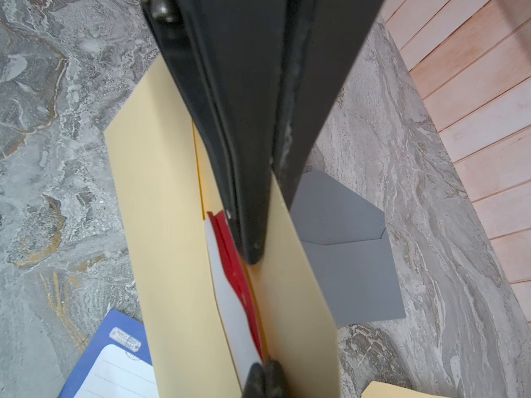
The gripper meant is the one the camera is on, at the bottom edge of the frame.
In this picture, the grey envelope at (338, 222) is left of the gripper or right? Measured against the claw, the grey envelope at (338, 222) lies right.
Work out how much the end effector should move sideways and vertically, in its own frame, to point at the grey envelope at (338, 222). The in-plane displacement from the gripper axis to the grey envelope at (338, 222) amounts to 8.6 centimeters right and 7.6 centimeters down.
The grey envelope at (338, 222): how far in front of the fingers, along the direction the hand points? Moving straight along its axis, the tool tip reaches the level of the grey envelope at (338, 222) after 25.1 centimeters.
